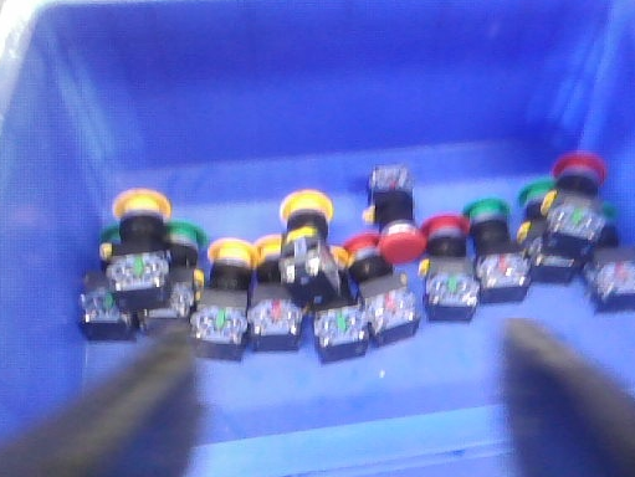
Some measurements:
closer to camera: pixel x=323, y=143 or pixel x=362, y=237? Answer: pixel x=362, y=237
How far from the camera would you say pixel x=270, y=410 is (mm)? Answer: 403 millimetres
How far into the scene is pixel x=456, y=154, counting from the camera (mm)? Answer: 542 millimetres
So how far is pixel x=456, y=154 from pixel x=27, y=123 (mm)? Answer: 343 millimetres
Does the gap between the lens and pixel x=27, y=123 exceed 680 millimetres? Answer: no
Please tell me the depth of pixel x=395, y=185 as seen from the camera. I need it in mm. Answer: 481 millimetres
